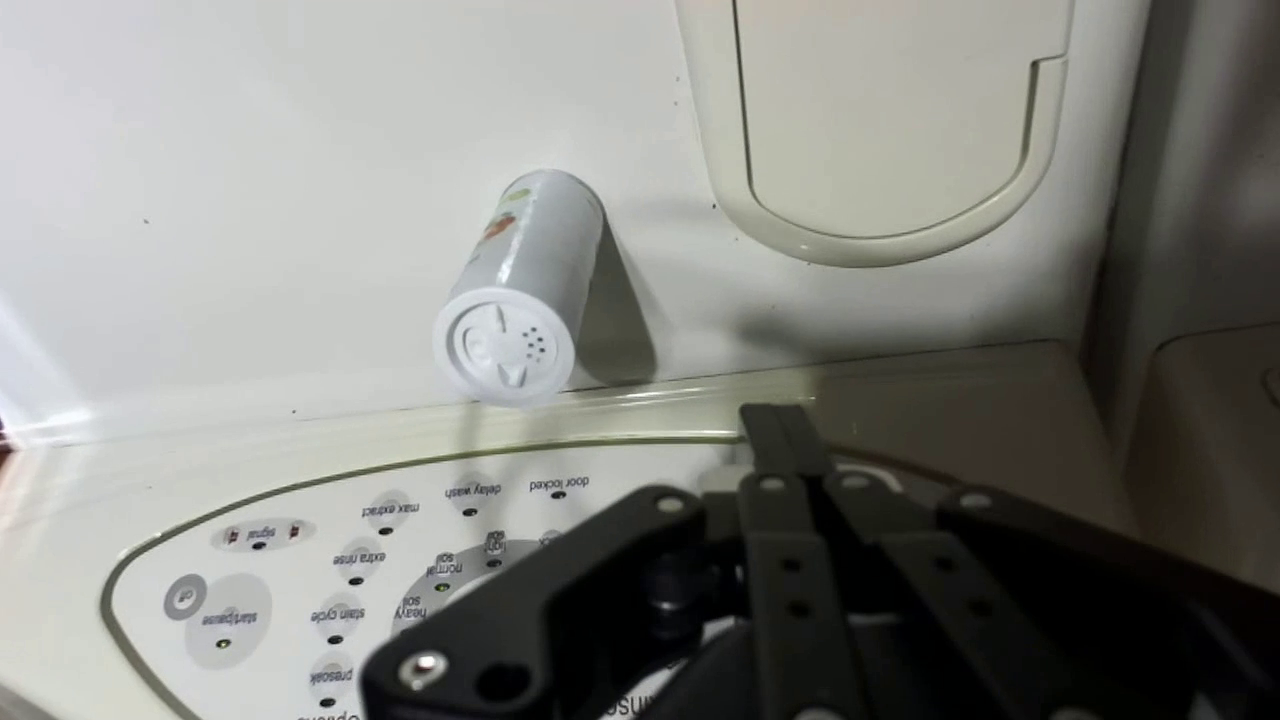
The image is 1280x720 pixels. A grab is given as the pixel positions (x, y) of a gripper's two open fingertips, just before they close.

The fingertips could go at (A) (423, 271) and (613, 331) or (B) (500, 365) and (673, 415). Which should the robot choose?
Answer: A

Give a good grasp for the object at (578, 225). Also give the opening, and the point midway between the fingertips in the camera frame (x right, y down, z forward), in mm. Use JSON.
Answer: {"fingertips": [[425, 262], [614, 330]], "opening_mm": 62, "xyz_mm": [-38, -21, 232]}

